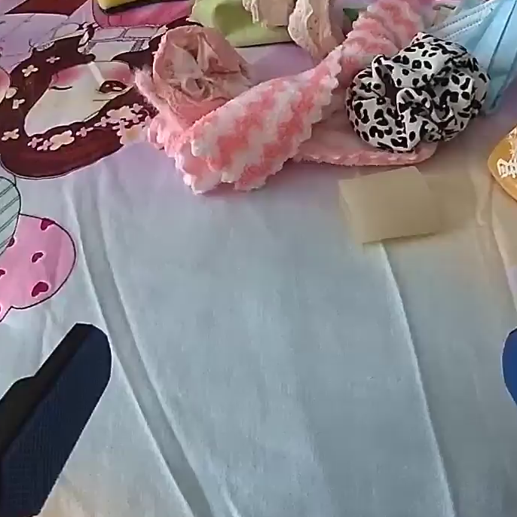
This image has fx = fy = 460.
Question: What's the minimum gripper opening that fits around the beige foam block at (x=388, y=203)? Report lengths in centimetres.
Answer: Around 4.2 centimetres across.

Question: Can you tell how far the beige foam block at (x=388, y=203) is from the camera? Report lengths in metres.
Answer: Depth: 0.205 metres.

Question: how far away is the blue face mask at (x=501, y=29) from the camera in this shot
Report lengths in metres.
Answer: Close to 0.254 metres.

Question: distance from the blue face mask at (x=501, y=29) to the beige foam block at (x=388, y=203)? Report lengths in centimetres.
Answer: My estimate is 14.3 centimetres.

